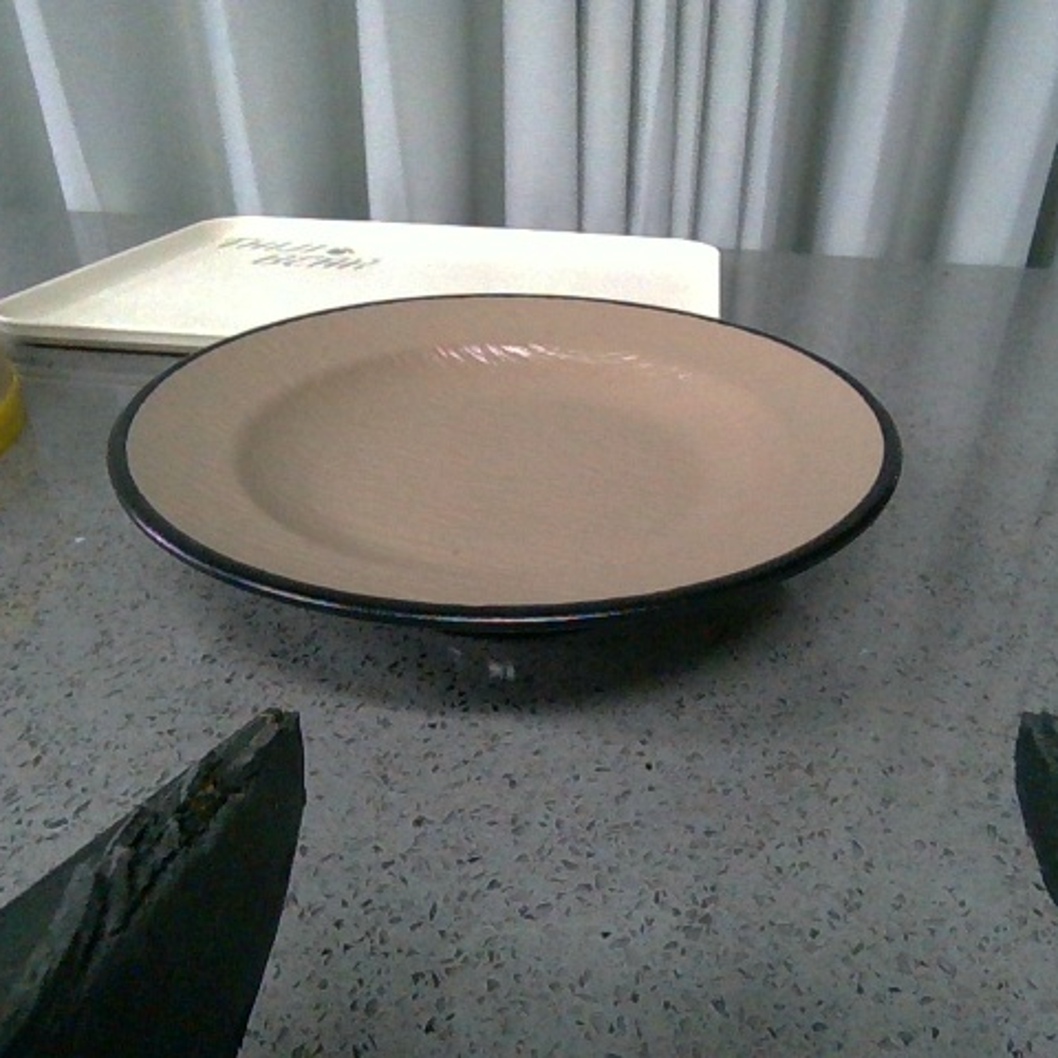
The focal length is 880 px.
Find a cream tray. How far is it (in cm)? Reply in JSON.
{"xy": [175, 276], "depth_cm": 57.1}
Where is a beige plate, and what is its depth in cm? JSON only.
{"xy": [501, 452], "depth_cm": 29.9}
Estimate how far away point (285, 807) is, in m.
0.095
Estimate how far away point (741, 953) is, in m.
0.160
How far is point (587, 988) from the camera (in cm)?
15.4
